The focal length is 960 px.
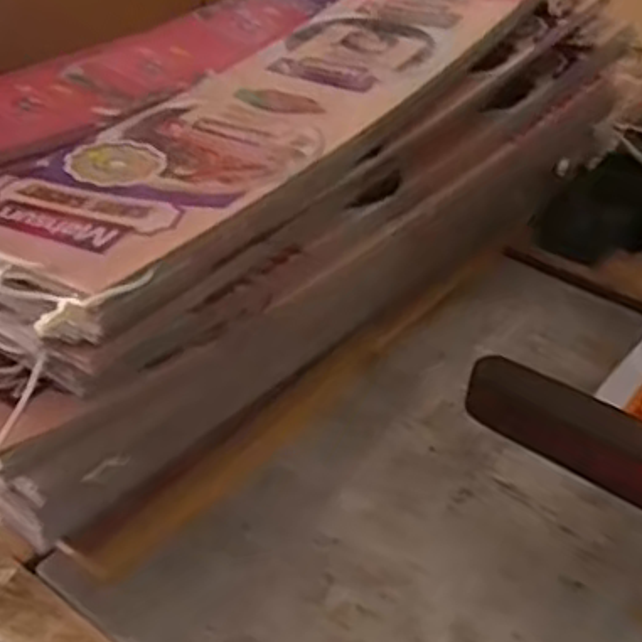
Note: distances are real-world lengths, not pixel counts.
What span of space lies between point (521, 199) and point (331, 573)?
366 mm

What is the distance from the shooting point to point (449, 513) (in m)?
0.53

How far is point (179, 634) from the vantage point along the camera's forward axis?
0.47 m

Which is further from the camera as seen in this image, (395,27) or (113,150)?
(395,27)

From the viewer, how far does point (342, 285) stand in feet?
2.00

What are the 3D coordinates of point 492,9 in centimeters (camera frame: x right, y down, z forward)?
(12.4, -22.4, 68.9)

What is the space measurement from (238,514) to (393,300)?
0.655 ft

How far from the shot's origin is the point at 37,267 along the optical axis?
0.43 meters

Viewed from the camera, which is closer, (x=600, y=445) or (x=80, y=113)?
(x=600, y=445)

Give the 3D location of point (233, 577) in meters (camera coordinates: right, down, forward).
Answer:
(-0.044, 0.130, 0.493)

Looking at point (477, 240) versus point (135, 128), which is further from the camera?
point (477, 240)

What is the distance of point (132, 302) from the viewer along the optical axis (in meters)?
0.43

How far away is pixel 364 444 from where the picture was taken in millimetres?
563

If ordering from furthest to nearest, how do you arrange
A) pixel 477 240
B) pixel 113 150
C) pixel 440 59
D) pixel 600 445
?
1. pixel 477 240
2. pixel 440 59
3. pixel 113 150
4. pixel 600 445

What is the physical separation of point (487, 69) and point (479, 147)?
5.6 cm

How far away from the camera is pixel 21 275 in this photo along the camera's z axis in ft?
1.42

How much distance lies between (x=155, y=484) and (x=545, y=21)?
0.46m

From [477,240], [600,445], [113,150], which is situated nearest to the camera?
[600,445]

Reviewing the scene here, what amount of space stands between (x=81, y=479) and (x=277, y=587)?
113 mm

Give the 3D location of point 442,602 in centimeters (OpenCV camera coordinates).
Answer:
(6.0, 14.0, 48.6)

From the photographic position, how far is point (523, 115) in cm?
71.1

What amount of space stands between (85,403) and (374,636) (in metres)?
0.18

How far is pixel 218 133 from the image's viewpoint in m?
0.55
